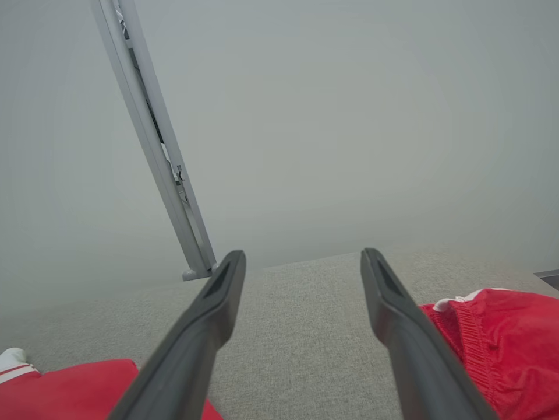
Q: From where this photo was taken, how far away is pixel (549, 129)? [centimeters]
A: 59.5
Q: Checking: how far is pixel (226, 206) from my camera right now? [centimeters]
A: 70.5
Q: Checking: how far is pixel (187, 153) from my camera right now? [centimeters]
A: 66.4
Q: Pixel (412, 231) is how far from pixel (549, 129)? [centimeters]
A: 36.9
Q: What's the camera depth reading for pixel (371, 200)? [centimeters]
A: 67.9
